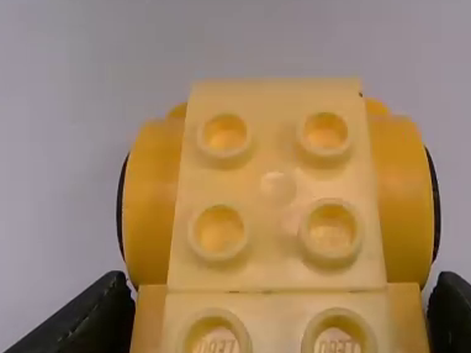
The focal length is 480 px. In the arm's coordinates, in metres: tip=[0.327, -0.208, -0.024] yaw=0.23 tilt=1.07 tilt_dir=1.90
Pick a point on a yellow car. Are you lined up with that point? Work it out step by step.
Yellow car: at (281, 252)
Going straight down, the gripper lands at: (276, 301)
Gap right in the picture ≈ 0.007 m
Gap up in the picture ≈ -0.002 m
Picture right, in the arm's axes = (cos(yaw), sin(yaw)) = (cos(0.23), sin(0.23)) = (0.974, 0.228)
Picture up, in the arm's axes = (-sin(yaw), cos(yaw)) = (-0.228, 0.974)
Move = gap right × picture right + gap up × picture up = 0.007 × (0.974, 0.228) + (-0.002) × (-0.228, 0.974) = (0.007, 0.000) m
Goal = tip + move = (0.327, -0.208) + (0.007, 0.000) = (0.334, -0.208) m
Length of the move = √(0.007² + 0.000²) = 0.007 m
Lined up (within 0.02 m)? 0.007 < 0.02, so yes
